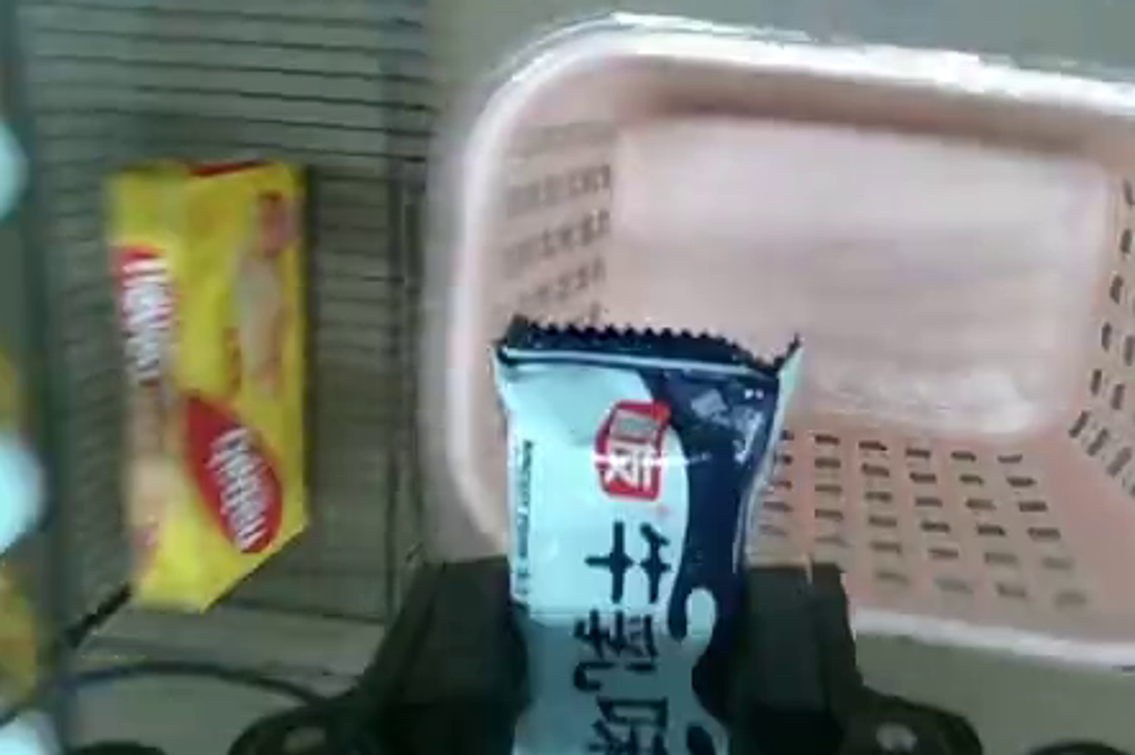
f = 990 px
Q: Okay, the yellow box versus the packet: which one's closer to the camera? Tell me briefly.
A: That's the packet.
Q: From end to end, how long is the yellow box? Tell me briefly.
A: That's around 0.204 m.
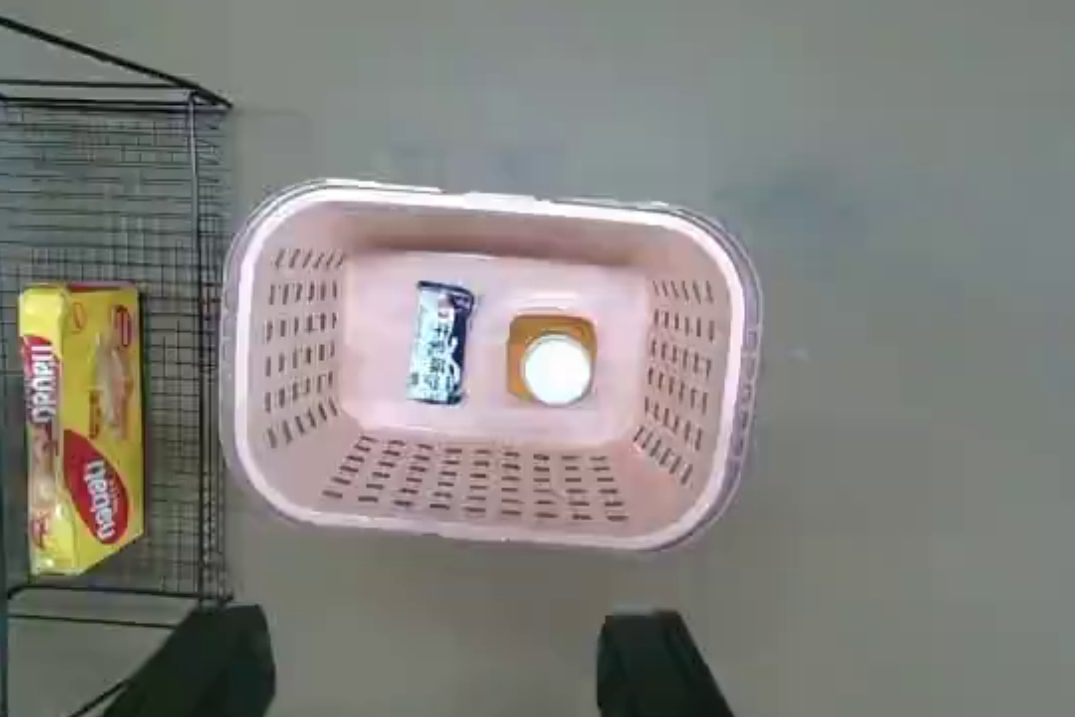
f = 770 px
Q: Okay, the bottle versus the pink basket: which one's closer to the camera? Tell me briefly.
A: That's the bottle.
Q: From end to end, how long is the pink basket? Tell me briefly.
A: That's around 0.298 m.
